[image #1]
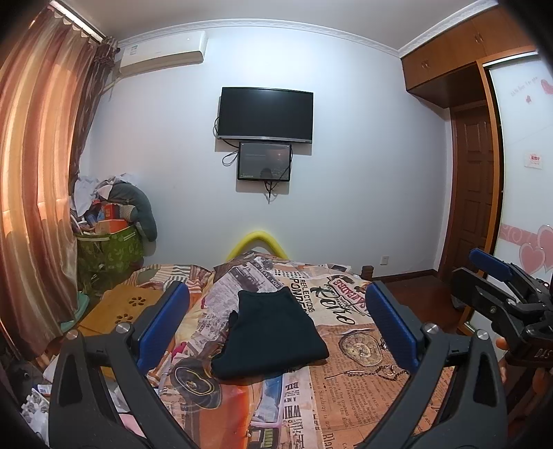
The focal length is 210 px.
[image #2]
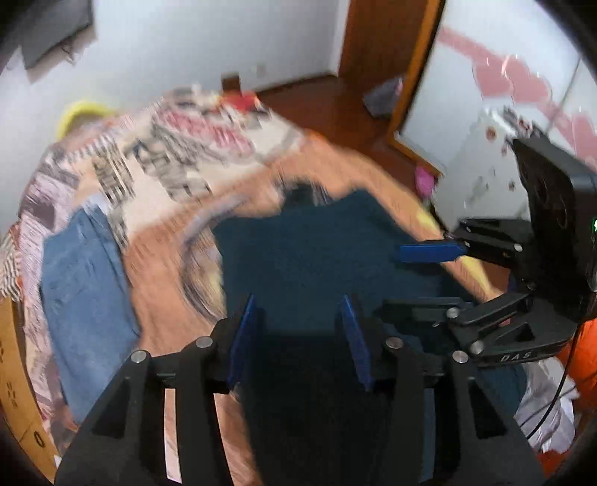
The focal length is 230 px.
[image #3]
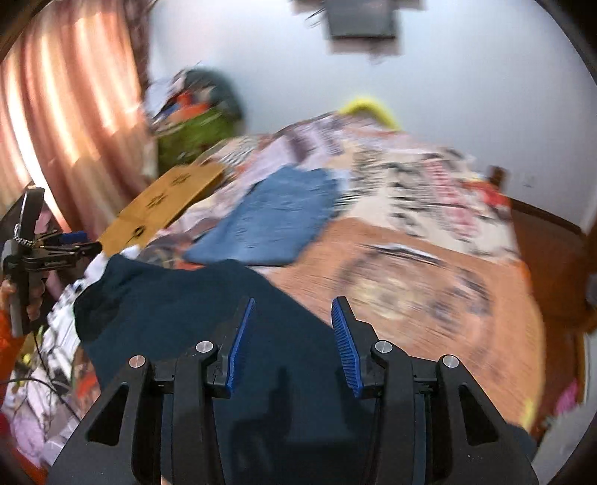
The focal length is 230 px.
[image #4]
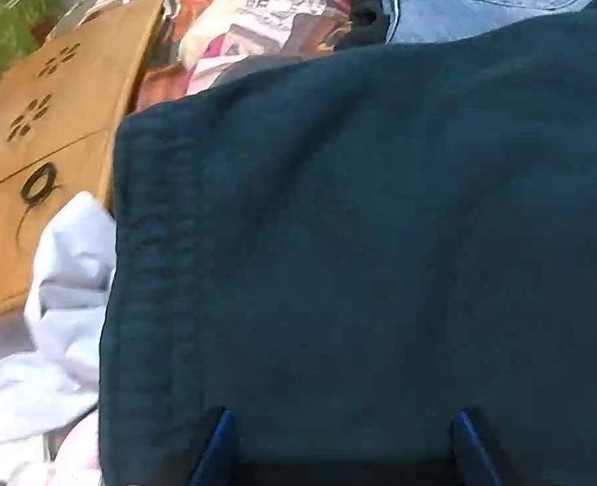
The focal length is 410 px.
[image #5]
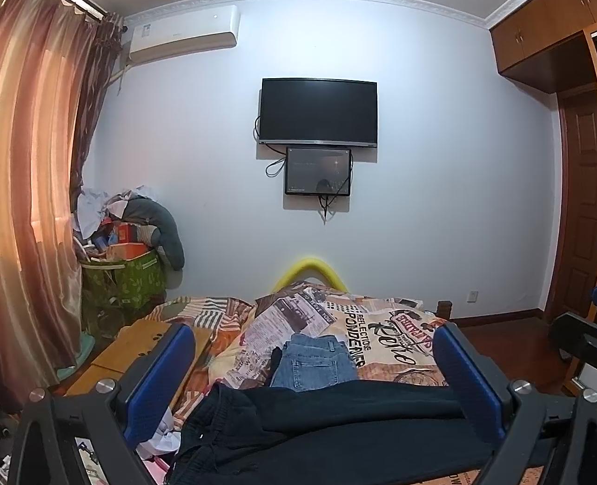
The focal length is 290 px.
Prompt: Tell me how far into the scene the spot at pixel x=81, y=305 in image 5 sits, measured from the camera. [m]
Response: 1.44

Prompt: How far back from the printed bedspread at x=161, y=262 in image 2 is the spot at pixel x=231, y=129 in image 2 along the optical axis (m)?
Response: 0.14

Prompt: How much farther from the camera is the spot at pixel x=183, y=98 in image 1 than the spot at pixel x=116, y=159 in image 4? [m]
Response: 1.25

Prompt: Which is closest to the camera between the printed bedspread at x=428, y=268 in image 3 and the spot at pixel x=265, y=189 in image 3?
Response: printed bedspread at x=428, y=268 in image 3

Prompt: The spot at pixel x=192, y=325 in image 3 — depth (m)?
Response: 0.22

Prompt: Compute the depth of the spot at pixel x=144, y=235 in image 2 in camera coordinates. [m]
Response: 0.25

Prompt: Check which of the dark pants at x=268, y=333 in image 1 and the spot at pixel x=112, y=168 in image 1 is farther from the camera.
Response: spot at pixel x=112, y=168 in image 1

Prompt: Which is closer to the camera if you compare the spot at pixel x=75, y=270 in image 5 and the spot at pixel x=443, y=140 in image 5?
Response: spot at pixel x=75, y=270 in image 5

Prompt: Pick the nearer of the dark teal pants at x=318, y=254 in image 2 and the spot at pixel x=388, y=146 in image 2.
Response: dark teal pants at x=318, y=254 in image 2

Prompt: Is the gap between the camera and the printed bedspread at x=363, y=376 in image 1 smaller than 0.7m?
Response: Yes.

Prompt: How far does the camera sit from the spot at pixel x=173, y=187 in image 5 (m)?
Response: 1.77

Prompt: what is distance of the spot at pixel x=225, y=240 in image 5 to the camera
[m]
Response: 1.83

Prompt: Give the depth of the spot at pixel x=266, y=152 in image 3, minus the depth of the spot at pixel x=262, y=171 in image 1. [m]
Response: -0.83

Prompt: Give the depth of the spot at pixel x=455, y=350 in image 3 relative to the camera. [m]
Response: 0.21

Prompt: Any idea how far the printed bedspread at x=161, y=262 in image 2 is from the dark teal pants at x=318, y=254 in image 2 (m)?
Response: 0.18

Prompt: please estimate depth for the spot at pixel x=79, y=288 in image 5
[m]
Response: 1.32

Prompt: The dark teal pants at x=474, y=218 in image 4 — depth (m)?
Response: 0.12

